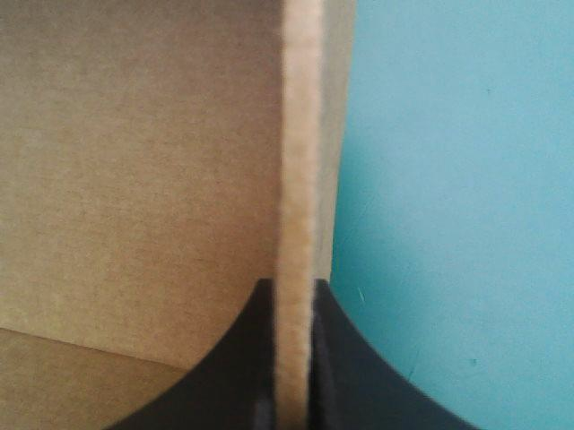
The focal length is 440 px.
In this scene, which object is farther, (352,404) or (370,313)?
(370,313)

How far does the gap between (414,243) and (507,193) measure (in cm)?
6.4

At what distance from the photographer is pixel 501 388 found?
0.876 ft

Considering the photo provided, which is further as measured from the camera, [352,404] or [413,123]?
[413,123]

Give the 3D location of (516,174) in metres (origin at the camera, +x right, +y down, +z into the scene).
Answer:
(0.143, -0.012, 0.279)

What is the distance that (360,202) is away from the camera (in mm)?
296

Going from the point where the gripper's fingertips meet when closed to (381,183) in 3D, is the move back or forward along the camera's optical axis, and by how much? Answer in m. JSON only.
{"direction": "forward", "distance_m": 0.173}

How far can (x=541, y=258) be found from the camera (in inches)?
10.65

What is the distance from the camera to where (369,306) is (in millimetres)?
288

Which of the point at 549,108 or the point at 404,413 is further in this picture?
the point at 549,108

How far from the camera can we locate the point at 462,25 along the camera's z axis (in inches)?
11.65

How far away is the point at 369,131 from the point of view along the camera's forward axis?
0.986ft

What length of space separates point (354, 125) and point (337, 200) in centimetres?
5.2

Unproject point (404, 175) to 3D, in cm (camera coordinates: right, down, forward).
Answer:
(7.8, -1.3, 29.3)

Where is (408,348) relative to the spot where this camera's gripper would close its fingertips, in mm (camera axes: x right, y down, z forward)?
(76, 65, 158)

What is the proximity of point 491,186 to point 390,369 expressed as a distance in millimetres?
234

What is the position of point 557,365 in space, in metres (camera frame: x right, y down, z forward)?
(0.159, 0.101, 0.262)

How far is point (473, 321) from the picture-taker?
0.900 feet

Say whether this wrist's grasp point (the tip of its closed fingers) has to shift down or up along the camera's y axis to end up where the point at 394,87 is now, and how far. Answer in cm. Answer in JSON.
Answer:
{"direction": "up", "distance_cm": 10.4}

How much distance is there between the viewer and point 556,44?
0.927ft

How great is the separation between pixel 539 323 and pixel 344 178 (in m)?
0.146

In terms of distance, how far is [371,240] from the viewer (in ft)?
0.959

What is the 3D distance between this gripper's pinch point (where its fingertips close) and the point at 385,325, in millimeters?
181

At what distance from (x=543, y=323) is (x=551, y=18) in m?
0.191
